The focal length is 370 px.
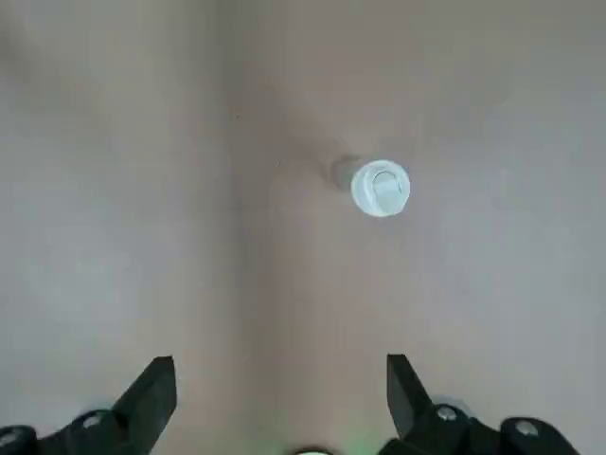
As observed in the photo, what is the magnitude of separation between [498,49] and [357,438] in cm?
72.0

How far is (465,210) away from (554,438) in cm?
57.4

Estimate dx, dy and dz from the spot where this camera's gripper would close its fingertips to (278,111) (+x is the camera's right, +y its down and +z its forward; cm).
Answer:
(-3.2, -24.3, 43.1)

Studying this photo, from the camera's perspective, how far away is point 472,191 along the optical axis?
604 mm

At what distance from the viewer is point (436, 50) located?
0.564 m

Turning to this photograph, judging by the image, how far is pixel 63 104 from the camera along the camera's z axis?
0.591m

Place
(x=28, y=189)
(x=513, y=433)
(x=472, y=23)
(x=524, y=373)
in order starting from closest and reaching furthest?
(x=513, y=433), (x=472, y=23), (x=28, y=189), (x=524, y=373)

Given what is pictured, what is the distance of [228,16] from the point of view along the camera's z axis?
22.06 inches

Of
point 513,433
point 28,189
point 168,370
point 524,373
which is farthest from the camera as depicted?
point 524,373

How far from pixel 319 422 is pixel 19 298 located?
0.597m

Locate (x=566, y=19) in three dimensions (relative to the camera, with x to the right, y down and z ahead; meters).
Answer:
(0.397, -0.317, 0.552)

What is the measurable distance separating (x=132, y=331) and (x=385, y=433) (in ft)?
1.685

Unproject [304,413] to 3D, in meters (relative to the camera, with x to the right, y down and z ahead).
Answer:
(0.000, 0.349, 0.691)

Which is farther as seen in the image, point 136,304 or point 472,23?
point 136,304

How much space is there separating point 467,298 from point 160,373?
0.614 meters

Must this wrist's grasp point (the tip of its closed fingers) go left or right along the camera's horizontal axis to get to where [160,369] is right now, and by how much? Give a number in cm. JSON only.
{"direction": "left", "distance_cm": 4.6}

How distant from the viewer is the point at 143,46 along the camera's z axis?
0.571 metres

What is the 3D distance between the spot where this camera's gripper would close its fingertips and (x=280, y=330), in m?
0.520

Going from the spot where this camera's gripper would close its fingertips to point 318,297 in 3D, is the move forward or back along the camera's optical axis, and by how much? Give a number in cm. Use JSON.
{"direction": "forward", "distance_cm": 49.0}

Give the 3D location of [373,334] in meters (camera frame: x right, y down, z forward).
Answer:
(0.124, 0.188, 0.657)

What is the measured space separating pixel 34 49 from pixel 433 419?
2.437 feet

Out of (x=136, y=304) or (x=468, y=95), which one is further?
(x=136, y=304)

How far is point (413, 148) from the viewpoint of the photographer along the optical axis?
0.593 m

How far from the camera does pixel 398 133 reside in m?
0.589

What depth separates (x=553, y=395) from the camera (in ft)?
2.210

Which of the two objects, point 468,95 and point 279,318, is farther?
point 279,318

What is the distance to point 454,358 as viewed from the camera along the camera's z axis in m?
0.663
